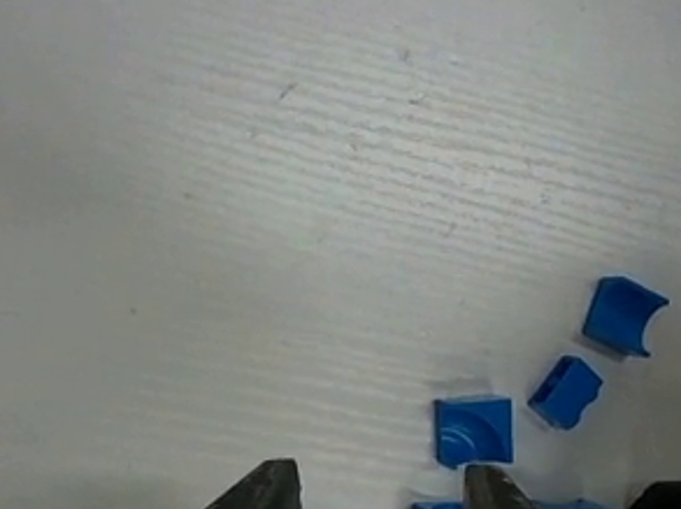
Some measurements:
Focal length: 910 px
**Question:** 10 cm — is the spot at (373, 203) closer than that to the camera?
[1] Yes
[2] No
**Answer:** [2]

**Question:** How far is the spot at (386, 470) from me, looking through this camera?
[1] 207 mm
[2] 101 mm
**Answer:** [1]

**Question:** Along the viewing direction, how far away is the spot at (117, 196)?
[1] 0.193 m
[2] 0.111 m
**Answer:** [1]

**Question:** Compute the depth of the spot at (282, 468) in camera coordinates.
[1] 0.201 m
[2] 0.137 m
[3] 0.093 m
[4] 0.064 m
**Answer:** [2]

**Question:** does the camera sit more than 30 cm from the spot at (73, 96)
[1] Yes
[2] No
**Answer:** [2]

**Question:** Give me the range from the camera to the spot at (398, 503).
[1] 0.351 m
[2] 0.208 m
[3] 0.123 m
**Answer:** [2]

